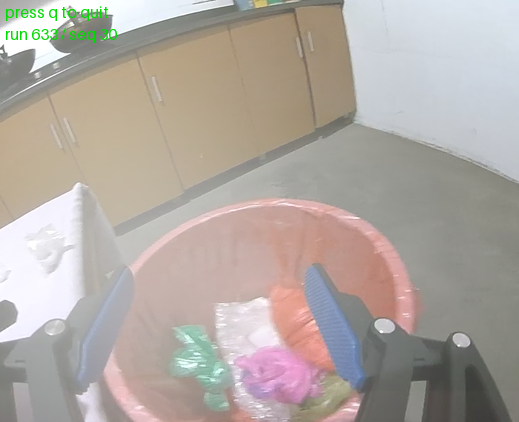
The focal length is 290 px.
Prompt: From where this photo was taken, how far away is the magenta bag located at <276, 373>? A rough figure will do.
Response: 272mm

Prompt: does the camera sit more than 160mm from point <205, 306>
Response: Yes

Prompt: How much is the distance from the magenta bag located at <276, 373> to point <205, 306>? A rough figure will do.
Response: 135mm

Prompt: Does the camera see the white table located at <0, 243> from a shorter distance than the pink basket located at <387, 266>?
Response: No

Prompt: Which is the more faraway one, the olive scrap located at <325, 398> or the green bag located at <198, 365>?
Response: The green bag

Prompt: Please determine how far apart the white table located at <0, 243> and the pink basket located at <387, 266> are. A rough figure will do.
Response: 612mm

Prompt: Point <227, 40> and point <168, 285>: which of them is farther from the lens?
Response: Point <227, 40>

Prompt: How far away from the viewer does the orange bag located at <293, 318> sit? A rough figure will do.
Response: 325mm

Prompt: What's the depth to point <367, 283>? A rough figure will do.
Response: 273mm

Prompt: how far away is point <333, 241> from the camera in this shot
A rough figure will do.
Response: 315mm

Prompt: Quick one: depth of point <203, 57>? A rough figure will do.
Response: 1054mm

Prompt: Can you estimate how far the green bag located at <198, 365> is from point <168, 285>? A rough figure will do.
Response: 104mm

